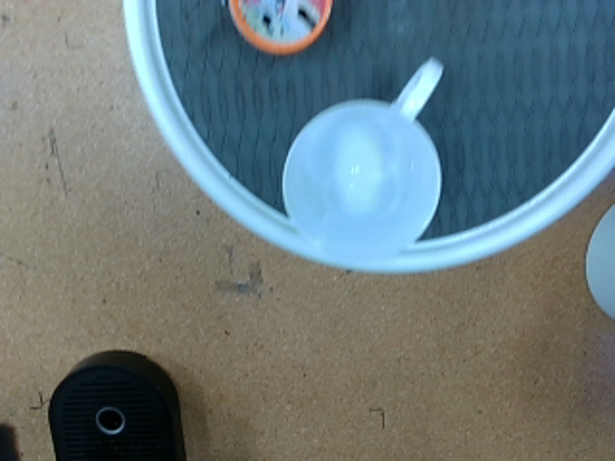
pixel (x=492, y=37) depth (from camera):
33 cm
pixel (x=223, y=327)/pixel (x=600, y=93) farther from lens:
Pixel (x=223, y=327)
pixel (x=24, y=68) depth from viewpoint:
51 cm
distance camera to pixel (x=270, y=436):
60 cm
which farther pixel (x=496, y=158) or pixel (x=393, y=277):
Pixel (x=393, y=277)
